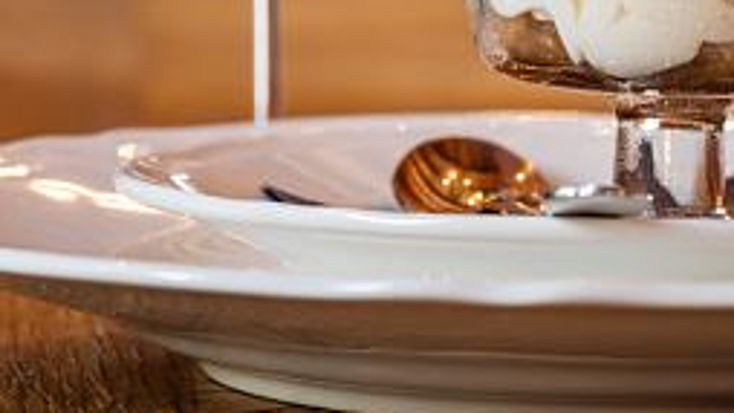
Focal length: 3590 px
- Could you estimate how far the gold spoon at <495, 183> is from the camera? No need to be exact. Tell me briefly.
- Roughly 0.72 meters.
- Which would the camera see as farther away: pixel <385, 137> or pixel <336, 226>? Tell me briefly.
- Looks like pixel <385, 137>.
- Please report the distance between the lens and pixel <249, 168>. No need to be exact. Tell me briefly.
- 0.70 meters from the camera.
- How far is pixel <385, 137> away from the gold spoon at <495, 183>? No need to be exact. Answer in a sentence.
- That's roughly 0.03 meters.
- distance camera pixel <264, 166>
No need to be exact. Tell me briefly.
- Close to 0.70 meters.
